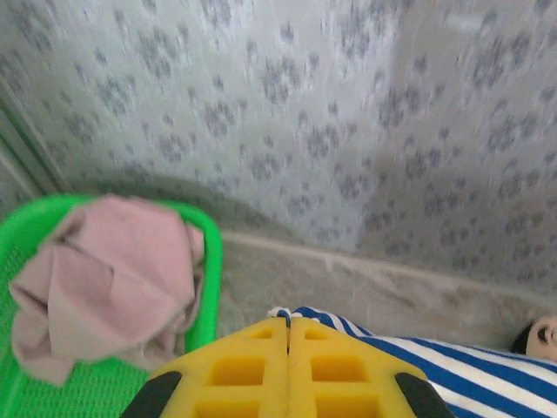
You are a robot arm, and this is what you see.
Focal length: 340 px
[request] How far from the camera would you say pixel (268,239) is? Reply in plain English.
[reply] The depth at pixel (268,239) is 559 millimetres.
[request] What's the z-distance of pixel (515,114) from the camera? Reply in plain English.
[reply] The depth of pixel (515,114) is 315 millimetres.
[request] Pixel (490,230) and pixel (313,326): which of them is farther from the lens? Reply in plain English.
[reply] Of pixel (490,230) and pixel (313,326), the one with the larger depth is pixel (490,230).
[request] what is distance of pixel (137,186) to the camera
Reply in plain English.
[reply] The depth at pixel (137,186) is 501 millimetres.
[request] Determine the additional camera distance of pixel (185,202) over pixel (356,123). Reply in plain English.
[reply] Compared with pixel (356,123), pixel (185,202) is farther from the lens by 167 millimetres.
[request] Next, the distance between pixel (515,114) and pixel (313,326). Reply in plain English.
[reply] Taking depth into account, pixel (515,114) and pixel (313,326) are 334 millimetres apart.
